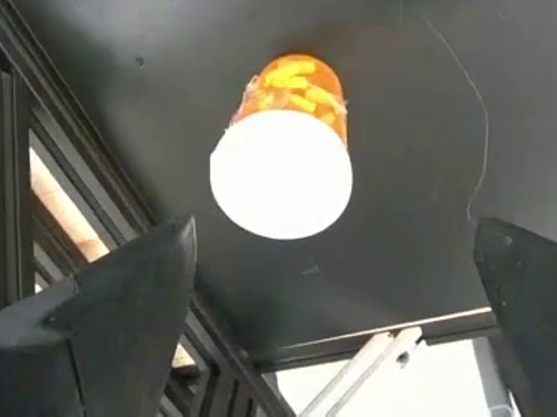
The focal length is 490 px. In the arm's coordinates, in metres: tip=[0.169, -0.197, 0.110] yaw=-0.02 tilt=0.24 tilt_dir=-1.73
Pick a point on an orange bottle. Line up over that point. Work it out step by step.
Orange bottle: at (289, 147)
Where the gripper would land: (333, 140)
Offset right in the image ≈ -0.013 m
Offset up in the image ≈ -0.001 m
Image right, in the arm's axes = (cos(yaw), sin(yaw)) = (cos(-0.02), sin(-0.02)) = (1.000, -0.020)
Image up, in the arm's axes = (-sin(yaw), cos(yaw)) = (0.020, 1.000)
Move = offset right × image right + offset up × image up = -0.013 × (1.000, -0.020) + (-0.001) × (0.020, 1.000) = (-0.013, -0.001) m
New position = tip + move = (0.169, -0.197) + (-0.013, -0.001) = (0.156, -0.198) m
Distance to move = √((-0.013)² + (-0.001)²) = 0.013 m
Lined up before moving (within 0.02 m)? 0.013 < 0.02, so yes
